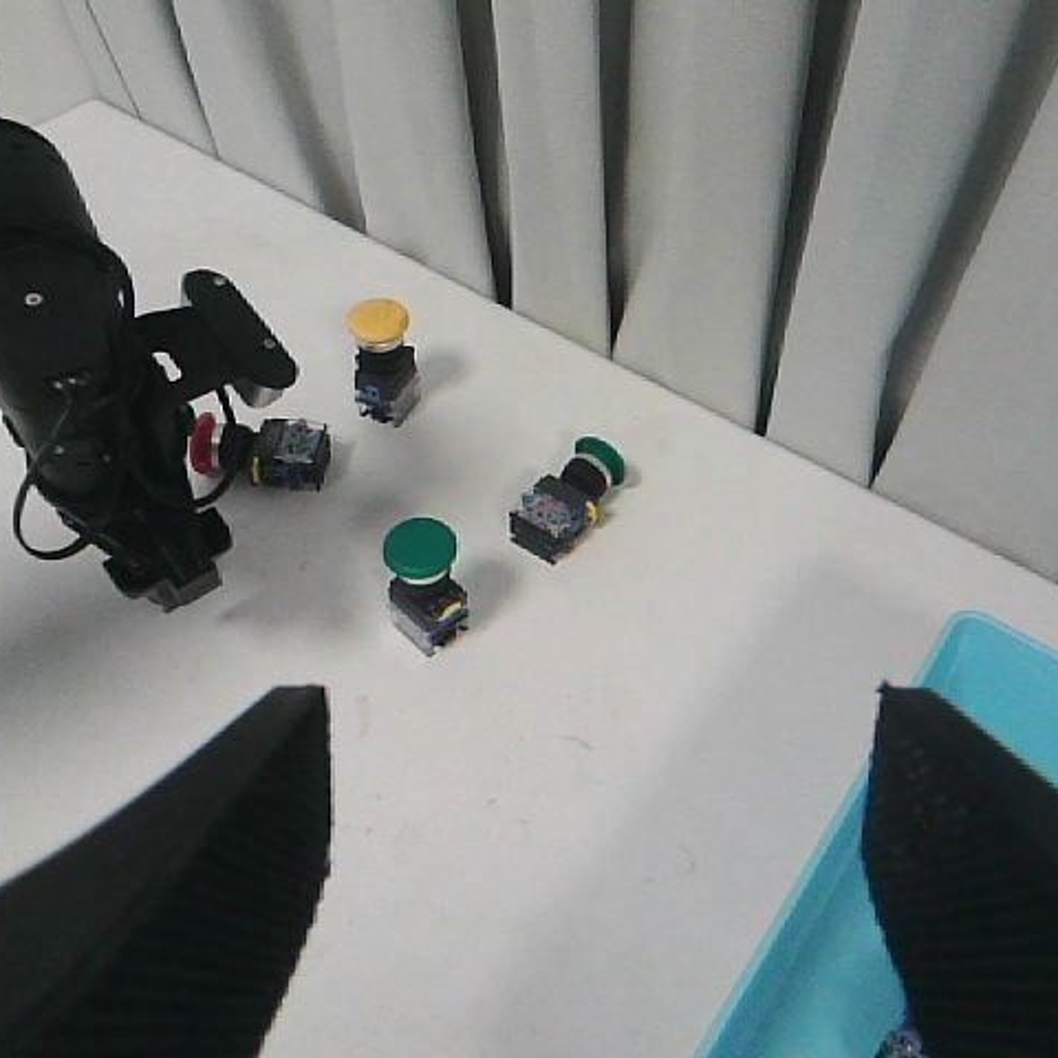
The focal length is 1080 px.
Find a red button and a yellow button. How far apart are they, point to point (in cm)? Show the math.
Red button: pixel (234, 452), depth ≈ 65.8 cm
Yellow button: pixel (380, 331), depth ≈ 66.1 cm
Gap in the image plane ≈ 11.4 cm
Depth gap = 66.1 − 65.8 = 0.3 cm
Distance = √(gap in the image plane² + depth gap²) = √(11.4² + 0.3²) = 11.4 cm
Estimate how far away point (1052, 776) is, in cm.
53.9
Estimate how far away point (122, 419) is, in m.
0.44
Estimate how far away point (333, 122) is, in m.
0.81
